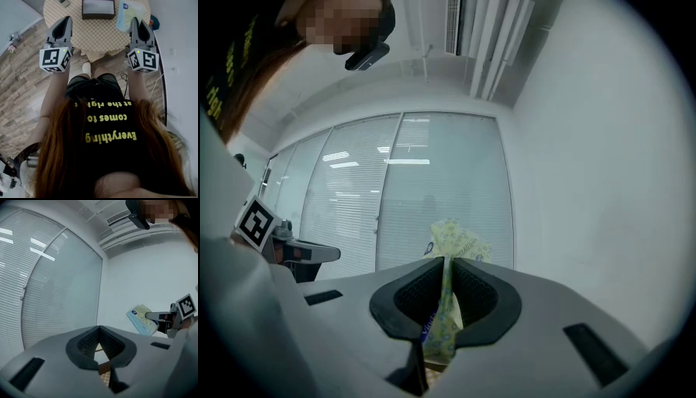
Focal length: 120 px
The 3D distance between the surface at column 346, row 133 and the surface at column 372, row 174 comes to 83.6 centimeters.
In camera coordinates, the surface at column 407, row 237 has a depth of 81.3 centimeters.
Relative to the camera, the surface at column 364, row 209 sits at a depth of 84.6 centimeters.
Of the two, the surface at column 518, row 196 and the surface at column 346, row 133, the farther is the surface at column 346, row 133.
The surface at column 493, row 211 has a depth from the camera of 87.8 centimeters.
